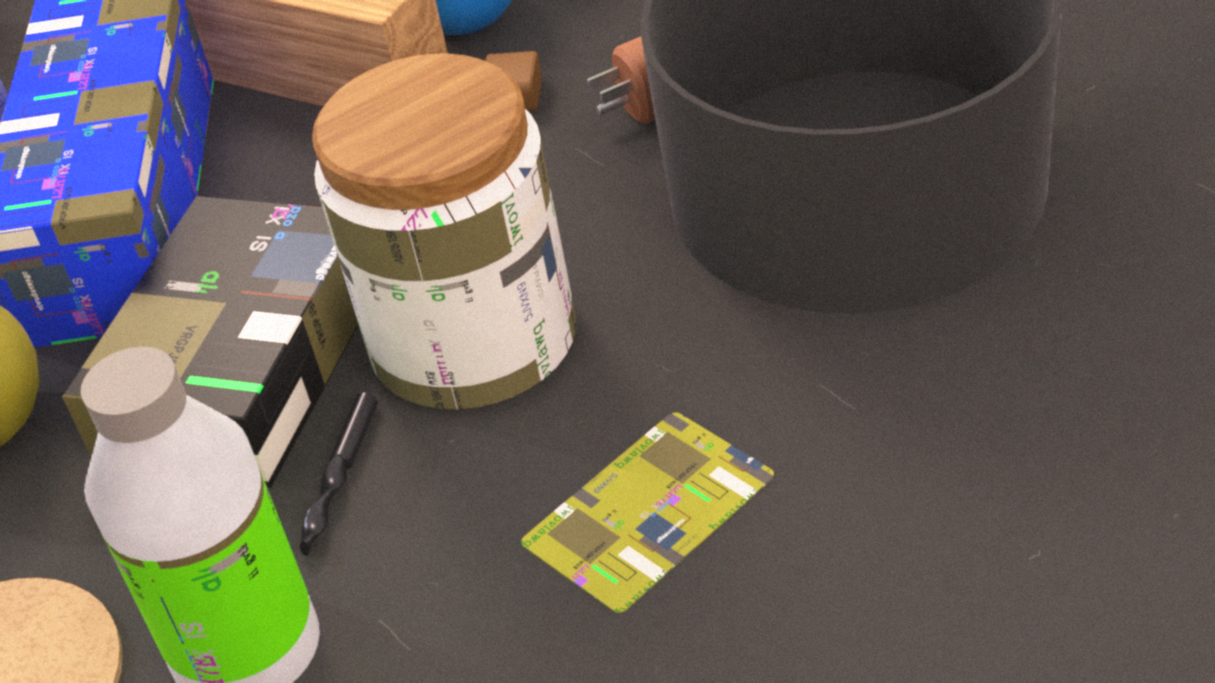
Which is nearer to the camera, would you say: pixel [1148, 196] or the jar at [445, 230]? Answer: The nearer to the camera, of pixel [1148, 196] and the jar at [445, 230], is the jar at [445, 230].
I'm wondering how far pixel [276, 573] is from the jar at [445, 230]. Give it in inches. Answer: The 3D distance between the jar at [445, 230] and pixel [276, 573] comes to 5.5 in.
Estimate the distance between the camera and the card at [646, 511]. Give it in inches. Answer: The depth of the card at [646, 511] is 27.3 in.
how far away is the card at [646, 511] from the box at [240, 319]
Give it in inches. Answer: The box at [240, 319] and the card at [646, 511] sit about 7.3 in from each other.
